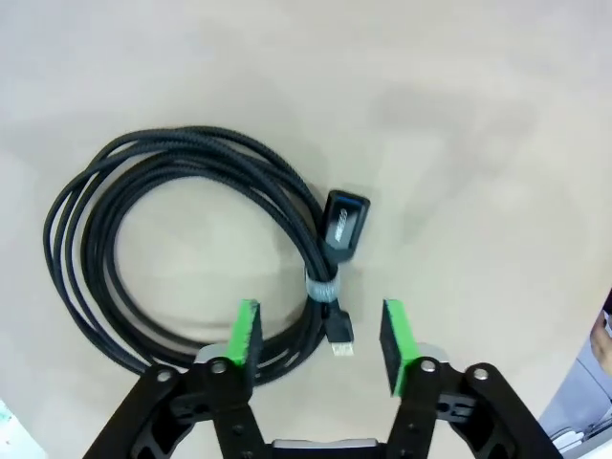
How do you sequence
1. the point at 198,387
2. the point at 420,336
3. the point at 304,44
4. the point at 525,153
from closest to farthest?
1. the point at 198,387
2. the point at 304,44
3. the point at 525,153
4. the point at 420,336

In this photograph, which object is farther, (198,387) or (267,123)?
(267,123)

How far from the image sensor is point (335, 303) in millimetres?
170

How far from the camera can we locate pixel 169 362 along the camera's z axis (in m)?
0.197

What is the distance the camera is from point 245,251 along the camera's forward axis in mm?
176

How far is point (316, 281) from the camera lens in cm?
15.9

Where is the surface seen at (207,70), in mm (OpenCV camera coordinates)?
(-44, -74, 135)

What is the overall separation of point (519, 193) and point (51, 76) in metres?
0.260

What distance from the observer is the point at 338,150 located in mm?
155

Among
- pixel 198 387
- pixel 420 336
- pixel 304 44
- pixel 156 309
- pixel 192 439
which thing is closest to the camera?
pixel 198 387

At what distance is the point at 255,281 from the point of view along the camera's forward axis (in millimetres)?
184

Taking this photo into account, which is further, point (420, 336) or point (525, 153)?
point (420, 336)

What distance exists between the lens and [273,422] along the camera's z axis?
9.47 inches

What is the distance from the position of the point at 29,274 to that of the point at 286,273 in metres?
0.172

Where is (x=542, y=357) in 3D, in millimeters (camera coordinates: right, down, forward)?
(203, 102, 237)

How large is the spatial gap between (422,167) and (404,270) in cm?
5.8

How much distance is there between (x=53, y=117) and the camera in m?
0.136

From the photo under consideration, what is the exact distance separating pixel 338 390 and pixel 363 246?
11.4cm

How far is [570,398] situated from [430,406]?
2561 millimetres

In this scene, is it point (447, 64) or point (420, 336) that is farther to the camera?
point (420, 336)

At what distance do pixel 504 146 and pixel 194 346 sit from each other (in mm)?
212

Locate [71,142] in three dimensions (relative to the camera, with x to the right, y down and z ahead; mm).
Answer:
(-120, -49, 143)

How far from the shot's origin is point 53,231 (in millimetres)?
159
